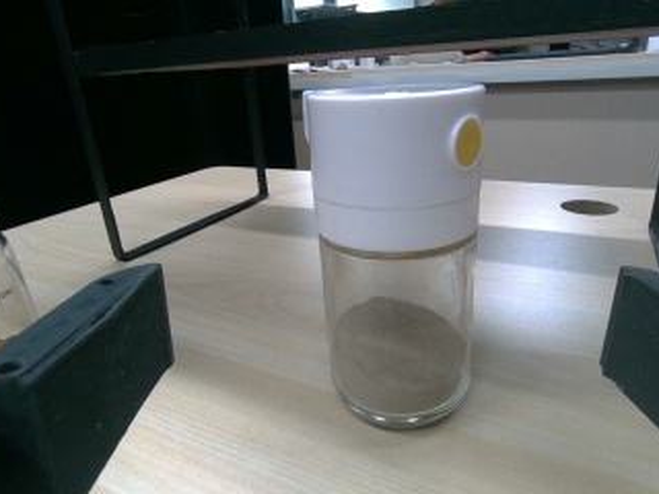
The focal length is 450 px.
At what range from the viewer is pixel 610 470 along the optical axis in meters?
0.191

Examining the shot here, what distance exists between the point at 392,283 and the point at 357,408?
0.263 feet

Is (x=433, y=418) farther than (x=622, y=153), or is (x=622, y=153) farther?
(x=622, y=153)

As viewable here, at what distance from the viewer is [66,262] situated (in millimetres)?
453

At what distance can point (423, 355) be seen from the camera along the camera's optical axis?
211 mm

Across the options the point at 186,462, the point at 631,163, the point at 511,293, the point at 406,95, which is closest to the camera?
the point at 406,95

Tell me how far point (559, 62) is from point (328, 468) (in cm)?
165.0

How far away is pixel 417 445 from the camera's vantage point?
212mm

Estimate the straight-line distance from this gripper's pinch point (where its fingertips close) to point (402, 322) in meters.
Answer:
0.099

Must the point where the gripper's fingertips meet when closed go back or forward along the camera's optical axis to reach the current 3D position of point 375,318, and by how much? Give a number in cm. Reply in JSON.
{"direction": "forward", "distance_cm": 9.4}

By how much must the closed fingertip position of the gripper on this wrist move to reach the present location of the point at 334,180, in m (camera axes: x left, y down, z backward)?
(0.010, -0.034, -0.072)

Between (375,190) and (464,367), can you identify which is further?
(464,367)

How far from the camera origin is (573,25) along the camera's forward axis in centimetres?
21.3

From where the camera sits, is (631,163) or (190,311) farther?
(631,163)

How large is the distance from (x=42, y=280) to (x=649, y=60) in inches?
65.26

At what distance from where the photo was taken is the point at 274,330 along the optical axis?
31.3 cm

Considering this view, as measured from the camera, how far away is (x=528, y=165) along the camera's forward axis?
1.627 metres

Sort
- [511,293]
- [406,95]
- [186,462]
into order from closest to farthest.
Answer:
[406,95] → [186,462] → [511,293]

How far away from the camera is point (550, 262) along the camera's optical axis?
1.269 feet

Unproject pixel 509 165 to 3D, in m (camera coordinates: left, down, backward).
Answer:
(-0.679, -0.306, -1.660)

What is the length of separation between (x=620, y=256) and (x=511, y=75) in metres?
1.342

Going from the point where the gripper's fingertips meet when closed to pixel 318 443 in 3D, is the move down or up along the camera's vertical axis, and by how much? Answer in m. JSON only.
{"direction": "down", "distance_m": 0.089}

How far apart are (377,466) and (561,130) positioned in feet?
5.336

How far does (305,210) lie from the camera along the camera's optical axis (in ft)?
1.898

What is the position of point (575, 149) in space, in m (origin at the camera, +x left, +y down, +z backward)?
(-0.861, -0.342, -1.531)

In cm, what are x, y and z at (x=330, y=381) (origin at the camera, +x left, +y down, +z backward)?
(-0.1, 8.0, -26.4)

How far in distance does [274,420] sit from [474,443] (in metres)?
0.100
